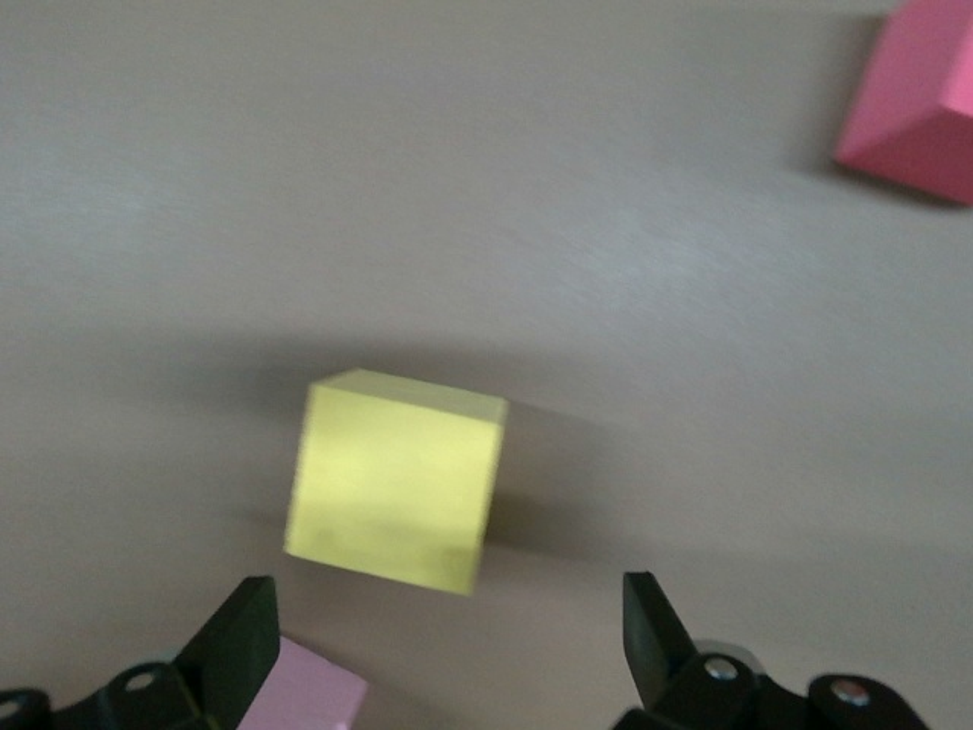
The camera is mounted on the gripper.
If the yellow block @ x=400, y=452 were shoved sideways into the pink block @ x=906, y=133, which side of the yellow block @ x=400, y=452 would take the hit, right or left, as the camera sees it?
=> right
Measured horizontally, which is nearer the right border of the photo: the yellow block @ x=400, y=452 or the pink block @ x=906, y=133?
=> the pink block
